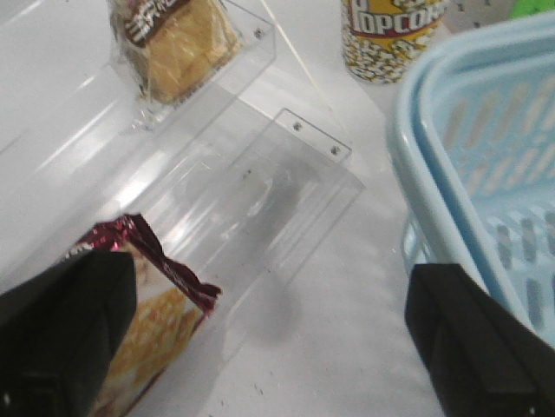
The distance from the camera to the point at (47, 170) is 0.431 meters.
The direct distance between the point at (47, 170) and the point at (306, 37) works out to 0.314 meters.
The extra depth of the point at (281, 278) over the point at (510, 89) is 0.114 meters.
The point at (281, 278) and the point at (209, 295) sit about 0.065 meters from each other.
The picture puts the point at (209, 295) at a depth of 0.333 meters.
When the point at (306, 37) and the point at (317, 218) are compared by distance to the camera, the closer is the point at (317, 218).
